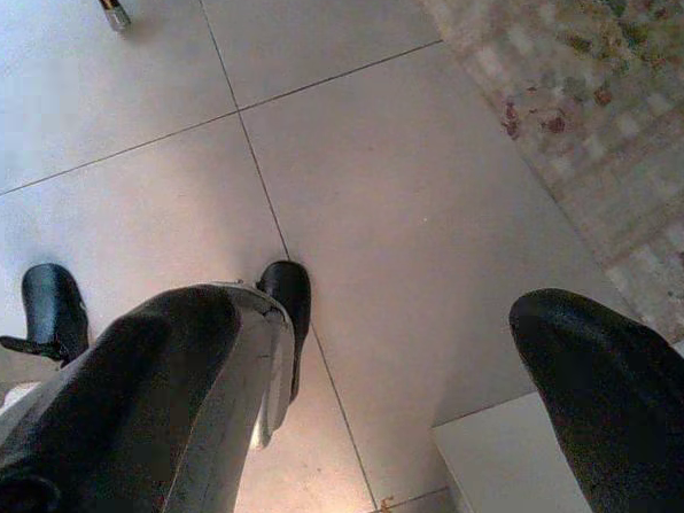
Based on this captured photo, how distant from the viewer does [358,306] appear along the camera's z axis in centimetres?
63.1

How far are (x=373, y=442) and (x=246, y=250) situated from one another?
315 mm

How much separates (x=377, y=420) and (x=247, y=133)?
0.43m

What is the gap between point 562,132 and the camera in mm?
636

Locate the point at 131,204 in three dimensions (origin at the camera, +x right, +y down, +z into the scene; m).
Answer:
(-0.280, -0.069, 0.613)

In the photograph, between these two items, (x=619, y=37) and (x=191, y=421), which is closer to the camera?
(x=191, y=421)

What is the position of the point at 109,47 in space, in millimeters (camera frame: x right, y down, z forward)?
(-307, -276, 606)

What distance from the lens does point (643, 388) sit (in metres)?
0.07

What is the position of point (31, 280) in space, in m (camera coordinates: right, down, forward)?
(-0.404, 0.031, 0.597)

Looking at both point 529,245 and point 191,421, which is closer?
point 191,421

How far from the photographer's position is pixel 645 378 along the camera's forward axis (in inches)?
2.68

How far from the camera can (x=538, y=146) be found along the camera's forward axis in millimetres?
635

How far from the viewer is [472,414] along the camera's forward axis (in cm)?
63.4

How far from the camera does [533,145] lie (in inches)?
24.99

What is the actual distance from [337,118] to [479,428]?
1.451 feet

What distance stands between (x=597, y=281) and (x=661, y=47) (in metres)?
0.33

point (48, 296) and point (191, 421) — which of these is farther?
point (48, 296)

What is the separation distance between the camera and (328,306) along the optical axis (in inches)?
24.81

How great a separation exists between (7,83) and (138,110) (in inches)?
6.93

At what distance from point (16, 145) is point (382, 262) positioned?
512 mm

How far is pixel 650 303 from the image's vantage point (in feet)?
2.13
